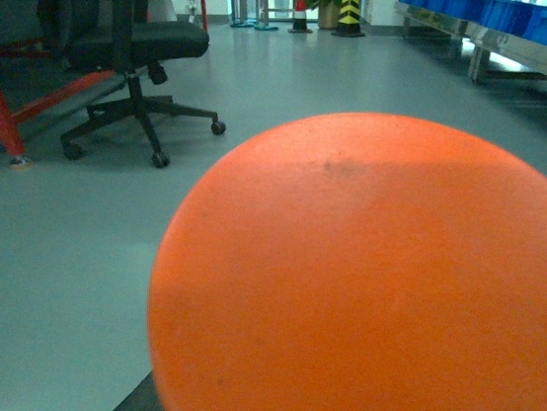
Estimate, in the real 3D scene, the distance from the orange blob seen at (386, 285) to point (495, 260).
2 centimetres.
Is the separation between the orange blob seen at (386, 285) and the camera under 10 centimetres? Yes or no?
Yes.
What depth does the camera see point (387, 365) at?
6 centimetres.
